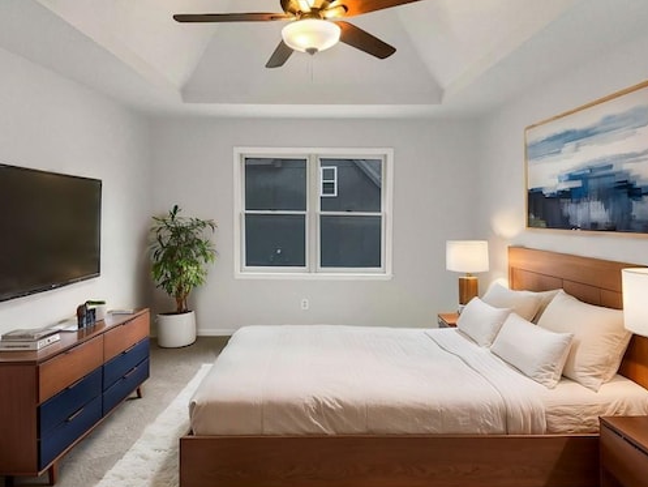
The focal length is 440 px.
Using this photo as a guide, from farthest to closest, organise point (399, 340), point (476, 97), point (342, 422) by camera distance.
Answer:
point (476, 97)
point (399, 340)
point (342, 422)

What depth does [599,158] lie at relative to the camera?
2.80m

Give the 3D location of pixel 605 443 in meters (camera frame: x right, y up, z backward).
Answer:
(1.32, -0.93, -2.07)

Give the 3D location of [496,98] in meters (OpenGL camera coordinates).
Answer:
(1.59, 1.34, -3.99)

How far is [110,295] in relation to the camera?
13.3 ft

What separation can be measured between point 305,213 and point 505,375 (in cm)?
323

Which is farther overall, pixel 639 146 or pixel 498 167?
pixel 498 167

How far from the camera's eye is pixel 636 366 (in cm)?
242

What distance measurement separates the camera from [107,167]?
3.93 metres

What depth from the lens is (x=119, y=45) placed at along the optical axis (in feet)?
9.72

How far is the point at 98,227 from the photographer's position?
3542mm

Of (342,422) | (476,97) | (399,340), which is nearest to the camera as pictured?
(342,422)

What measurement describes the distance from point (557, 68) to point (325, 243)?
9.89ft

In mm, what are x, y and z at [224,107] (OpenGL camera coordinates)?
(-1017, 1393, -4421)

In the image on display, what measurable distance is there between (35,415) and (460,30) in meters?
3.67

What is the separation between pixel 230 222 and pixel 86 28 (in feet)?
8.79

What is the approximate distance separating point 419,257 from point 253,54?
2.82m

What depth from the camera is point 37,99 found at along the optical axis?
296cm

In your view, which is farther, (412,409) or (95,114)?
(95,114)

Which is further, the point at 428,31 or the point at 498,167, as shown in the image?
the point at 498,167

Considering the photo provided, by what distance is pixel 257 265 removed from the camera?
5.27 m

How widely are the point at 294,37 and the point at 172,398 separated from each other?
2.81 m

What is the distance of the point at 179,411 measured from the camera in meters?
3.21
